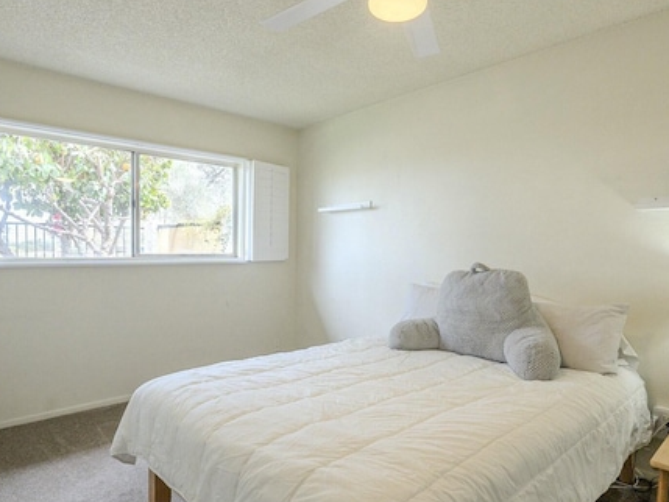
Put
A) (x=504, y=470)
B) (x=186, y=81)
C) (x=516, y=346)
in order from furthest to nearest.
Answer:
(x=186, y=81), (x=516, y=346), (x=504, y=470)

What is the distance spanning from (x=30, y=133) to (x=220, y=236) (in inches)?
62.2

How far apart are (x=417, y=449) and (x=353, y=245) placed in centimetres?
265

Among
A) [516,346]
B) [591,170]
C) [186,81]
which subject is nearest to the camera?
[516,346]

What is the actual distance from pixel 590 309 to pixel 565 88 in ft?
4.32

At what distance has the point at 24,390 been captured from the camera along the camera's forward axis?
116 inches

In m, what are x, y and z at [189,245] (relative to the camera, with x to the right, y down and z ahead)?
(-1.26, -0.04, 3.81)

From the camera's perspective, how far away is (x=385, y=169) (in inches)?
139

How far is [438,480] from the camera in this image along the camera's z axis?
1108 mm

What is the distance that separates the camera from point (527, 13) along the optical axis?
219 cm

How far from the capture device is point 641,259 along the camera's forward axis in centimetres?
221

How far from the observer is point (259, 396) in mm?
1635

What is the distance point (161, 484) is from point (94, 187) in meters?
2.35

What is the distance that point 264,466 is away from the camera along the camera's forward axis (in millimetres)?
1192

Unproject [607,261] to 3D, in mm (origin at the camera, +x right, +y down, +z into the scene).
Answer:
(1529, 58, 2335)

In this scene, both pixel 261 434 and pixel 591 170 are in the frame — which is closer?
pixel 261 434

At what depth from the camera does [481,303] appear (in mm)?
2256

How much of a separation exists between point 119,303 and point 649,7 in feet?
12.5

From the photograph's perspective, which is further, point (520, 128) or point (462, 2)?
point (520, 128)

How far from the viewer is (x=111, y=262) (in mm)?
3287

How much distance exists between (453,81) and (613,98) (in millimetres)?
1076

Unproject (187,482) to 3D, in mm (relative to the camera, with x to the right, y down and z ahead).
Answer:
(-484, 770, 1433)
